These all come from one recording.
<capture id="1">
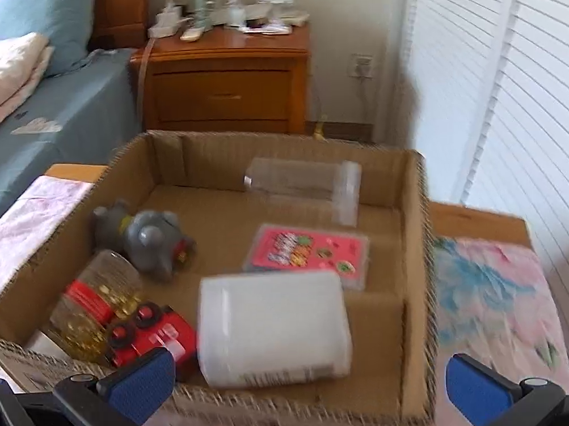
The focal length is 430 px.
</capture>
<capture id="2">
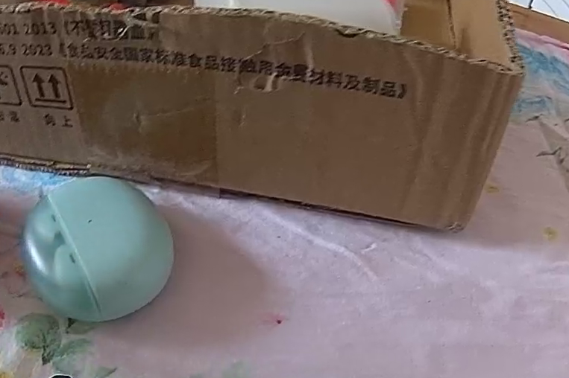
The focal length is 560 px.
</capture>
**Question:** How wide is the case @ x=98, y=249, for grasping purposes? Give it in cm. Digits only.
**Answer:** 5

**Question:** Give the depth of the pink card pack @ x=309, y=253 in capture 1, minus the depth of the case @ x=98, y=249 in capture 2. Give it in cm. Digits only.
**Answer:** 14

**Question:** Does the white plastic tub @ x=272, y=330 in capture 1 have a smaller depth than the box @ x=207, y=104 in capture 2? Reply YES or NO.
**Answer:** NO

